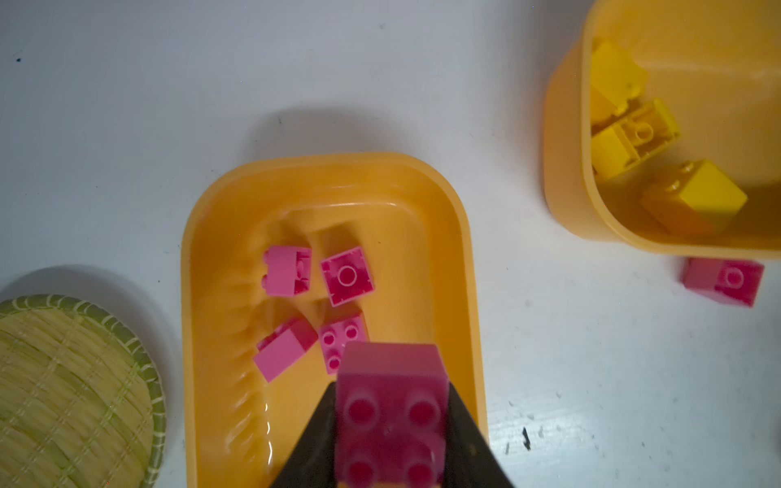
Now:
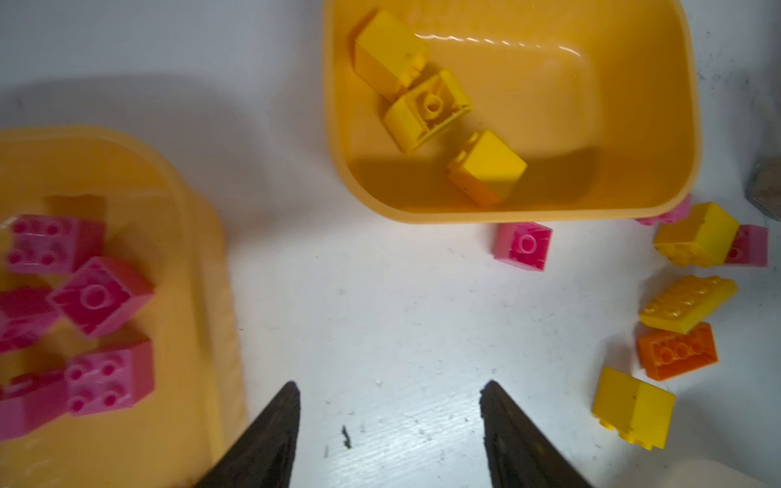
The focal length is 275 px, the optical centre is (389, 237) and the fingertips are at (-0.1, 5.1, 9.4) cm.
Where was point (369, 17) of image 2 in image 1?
[594, 48]
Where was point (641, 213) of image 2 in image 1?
out of view
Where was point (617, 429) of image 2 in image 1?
out of view
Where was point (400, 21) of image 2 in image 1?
[622, 52]
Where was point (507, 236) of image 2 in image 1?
[709, 267]
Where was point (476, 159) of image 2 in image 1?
[693, 189]
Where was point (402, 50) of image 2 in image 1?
[624, 80]
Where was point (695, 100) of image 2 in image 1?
out of view
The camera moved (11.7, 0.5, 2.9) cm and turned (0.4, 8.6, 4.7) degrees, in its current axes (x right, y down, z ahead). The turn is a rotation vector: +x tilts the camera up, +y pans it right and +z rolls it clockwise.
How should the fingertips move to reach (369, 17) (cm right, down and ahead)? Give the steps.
Same point in image 1: (594, 48)
Lens distortion: small
With the camera's turn undone = (594, 48) rotated by (-0.4, -8.6, -4.7) degrees = (521, 54)
Shift in x = 521 - 369 = 152 px
Pixels from centre = 521 - 389 = 132 px
Depth = (focal length * move right - pixels from centre * move ahead) / shift = (275 * 11.7 - 132 * 2.9) / 152 = (3217.5 - 382.8) / 152 = 2834.7 / 152 = 18.6 cm
Right of the camera: about -1.3 cm
Down from the camera: about -13.9 cm
From the fingertips = (right, down, depth) - fingertips = (-1.3, -13.9, 18.6) - (-0.1, 5.1, 9.4) = (-1.2, -19.0, 9.2) cm
Between the fingers? no
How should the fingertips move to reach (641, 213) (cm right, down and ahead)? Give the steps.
Same point in image 1: out of view, so can't triangulate
Estimated depth: about 17.0 cm
Right of the camera = (x - centre x) * depth / focal length = (641 - 389) * 17.0 / 275 = 15.6 cm
Down from the camera = (y - centre y) * depth / focal length = (213 - 237) * 17.0 / 275 = -1.5 cm
From the fingertips = (right, down, depth) - fingertips = (15.6, -1.5, 17.0) - (-0.1, 5.1, 9.4) = (15.7, -6.6, 7.6) cm
Between the fingers? no
